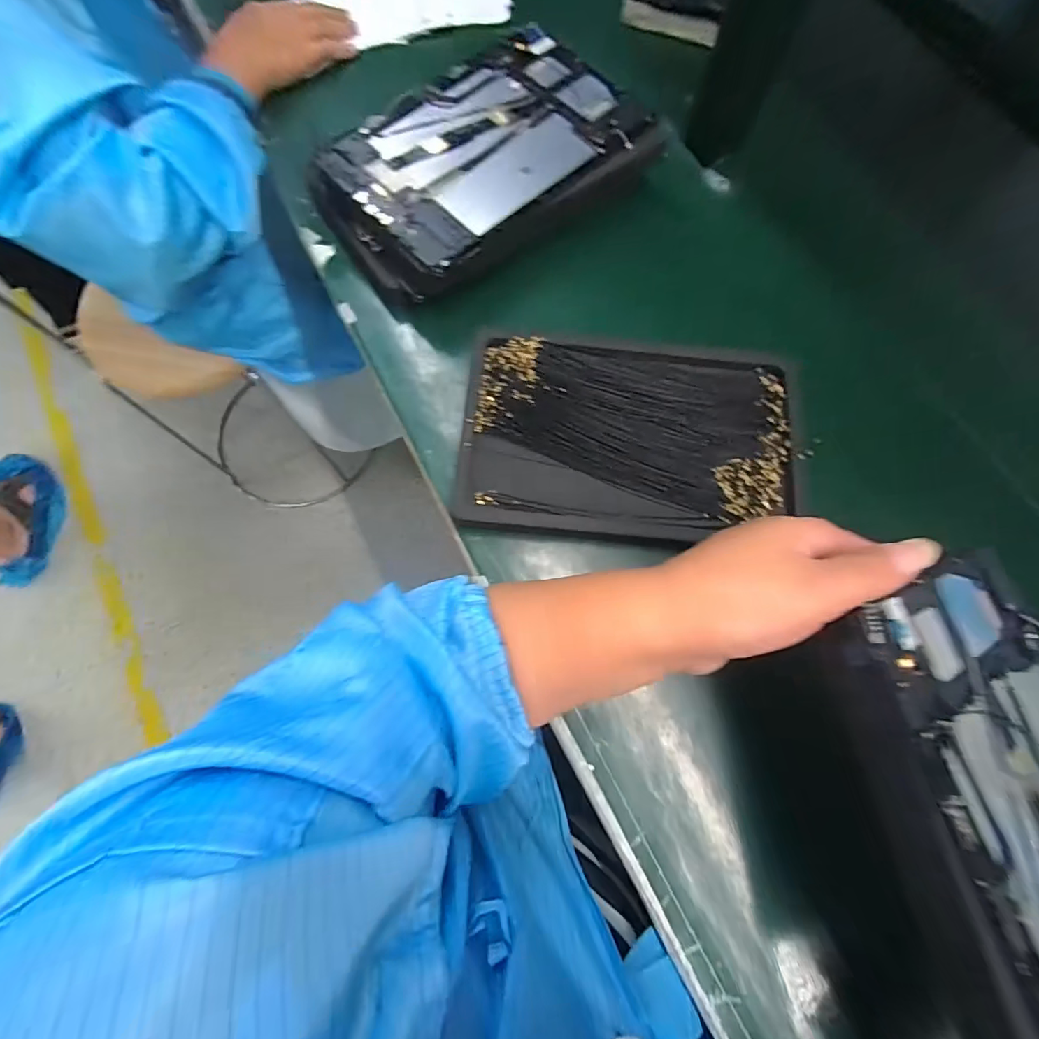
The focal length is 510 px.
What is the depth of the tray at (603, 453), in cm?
37.1
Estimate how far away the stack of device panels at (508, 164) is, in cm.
41.4
